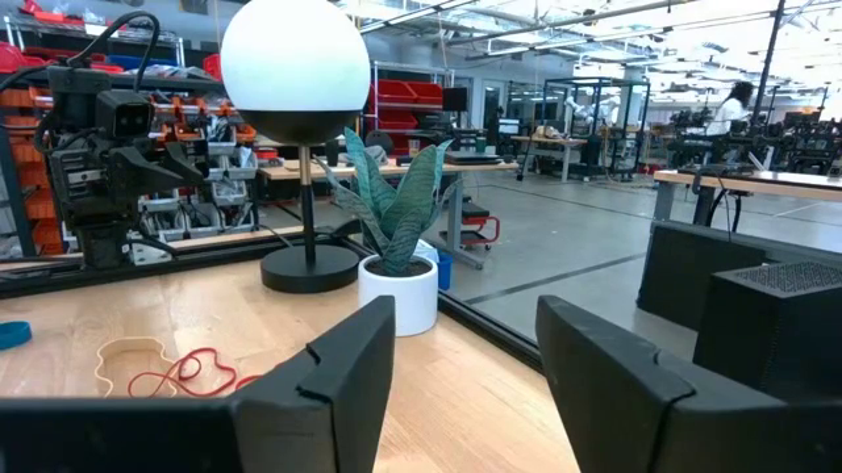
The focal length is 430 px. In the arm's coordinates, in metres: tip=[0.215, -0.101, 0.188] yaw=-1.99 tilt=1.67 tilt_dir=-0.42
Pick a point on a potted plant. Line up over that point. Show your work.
Potted plant: pixel (396, 212)
Going straight down, the gripper lands: below the image
Offset right in the image ≈ -0.038 m
Offset up in the image ≈ 0.358 m
Image right, in the arm's axes = (cos(yaw), sin(yaw)) = (cos(-1.99), sin(-1.99)) = (-0.407, -0.913)
Image up, in the arm's axes = (-sin(yaw), cos(yaw)) = (0.913, -0.407)
Move = offset right · image right + offset up · image up = -0.038 · (-0.407, -0.913) + 0.358 · (0.913, -0.407) = (0.342, -0.111) m
Goal = tip + move = (0.215, -0.101) + (0.342, -0.111) = (0.557, -0.212) m
Distance to move = √(0.342² + (-0.111)²) = 0.360 m
Already lined up (within 0.02 m)? 0.360 ≥ 0.02, so no
